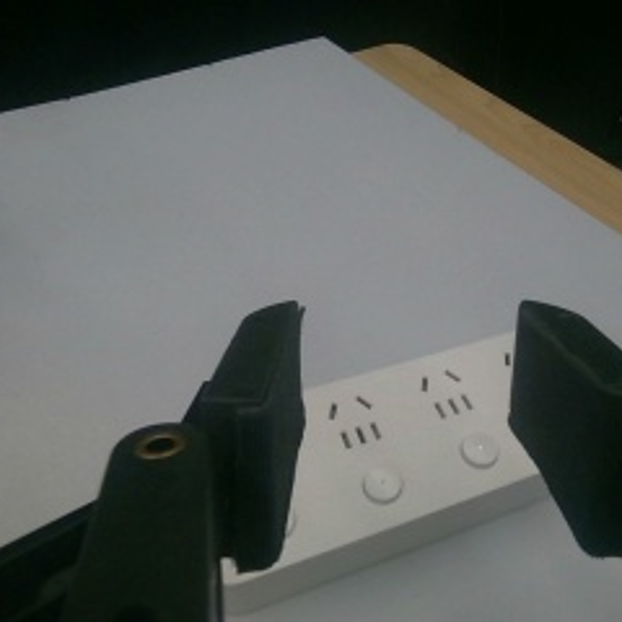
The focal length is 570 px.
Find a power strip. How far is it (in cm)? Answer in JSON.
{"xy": [413, 462], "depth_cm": 21.7}
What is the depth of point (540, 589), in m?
0.218
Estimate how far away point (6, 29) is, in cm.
48.3
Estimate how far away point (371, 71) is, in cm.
51.7
